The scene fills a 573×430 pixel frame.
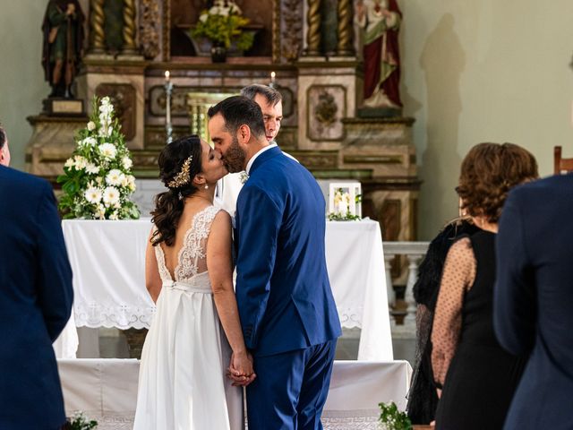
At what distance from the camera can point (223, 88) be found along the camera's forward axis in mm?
12164

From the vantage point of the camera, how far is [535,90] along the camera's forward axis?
1027 centimetres

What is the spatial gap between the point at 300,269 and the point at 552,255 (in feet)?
4.61

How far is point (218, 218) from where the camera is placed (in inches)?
141

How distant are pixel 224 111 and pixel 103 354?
5.38 meters

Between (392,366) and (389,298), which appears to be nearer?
(392,366)

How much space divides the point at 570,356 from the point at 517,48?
28.9ft

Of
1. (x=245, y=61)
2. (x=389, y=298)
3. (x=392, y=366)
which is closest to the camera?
(x=392, y=366)

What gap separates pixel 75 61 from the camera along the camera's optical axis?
1191cm

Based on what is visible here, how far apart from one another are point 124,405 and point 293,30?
812 cm

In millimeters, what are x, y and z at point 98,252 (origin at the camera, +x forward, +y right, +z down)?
(6246, -1140, 225)

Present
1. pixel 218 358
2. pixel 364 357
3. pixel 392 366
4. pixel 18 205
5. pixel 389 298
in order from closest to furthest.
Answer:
1. pixel 18 205
2. pixel 218 358
3. pixel 392 366
4. pixel 364 357
5. pixel 389 298

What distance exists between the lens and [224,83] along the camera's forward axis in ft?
40.1

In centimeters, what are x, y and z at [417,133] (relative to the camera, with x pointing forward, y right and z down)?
(1249, 159, -98)

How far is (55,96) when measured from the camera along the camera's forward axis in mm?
11656

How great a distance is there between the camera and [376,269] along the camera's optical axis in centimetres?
623

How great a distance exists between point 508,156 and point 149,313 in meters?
3.89

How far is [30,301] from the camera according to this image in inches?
108

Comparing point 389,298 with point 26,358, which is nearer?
point 26,358

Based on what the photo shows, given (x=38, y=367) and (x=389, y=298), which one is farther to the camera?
(x=389, y=298)

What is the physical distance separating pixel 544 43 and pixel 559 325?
830 centimetres

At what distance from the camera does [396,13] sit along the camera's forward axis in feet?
38.1

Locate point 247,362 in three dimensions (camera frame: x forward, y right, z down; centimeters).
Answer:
(356, -13, 51)
